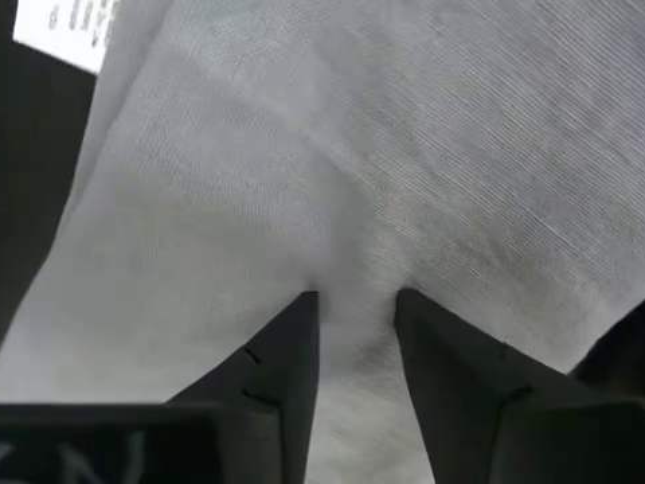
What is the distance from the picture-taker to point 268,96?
9.0cm

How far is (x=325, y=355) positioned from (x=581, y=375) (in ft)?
0.210

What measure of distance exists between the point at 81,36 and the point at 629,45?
0.347ft

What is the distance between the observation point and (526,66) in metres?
0.083

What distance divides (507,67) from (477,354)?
0.054 m

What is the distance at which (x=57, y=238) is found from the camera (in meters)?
0.106

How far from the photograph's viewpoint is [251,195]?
3.79 inches

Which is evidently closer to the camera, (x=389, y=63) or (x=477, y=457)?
(x=477, y=457)

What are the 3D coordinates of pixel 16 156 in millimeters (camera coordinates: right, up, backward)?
(-68, 19, -97)

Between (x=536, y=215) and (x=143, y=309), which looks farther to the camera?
(x=143, y=309)

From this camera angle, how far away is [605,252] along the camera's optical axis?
93 mm

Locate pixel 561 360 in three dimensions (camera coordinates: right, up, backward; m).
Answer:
(0.058, -0.029, -0.106)

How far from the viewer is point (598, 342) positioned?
104 millimetres

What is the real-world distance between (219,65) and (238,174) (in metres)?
0.022

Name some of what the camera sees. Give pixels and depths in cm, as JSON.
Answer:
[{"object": "white label", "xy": [63, 31], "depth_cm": 8.7}]

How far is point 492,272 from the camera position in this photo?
0.099m

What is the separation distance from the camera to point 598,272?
0.095 metres

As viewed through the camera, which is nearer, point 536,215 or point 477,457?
point 477,457
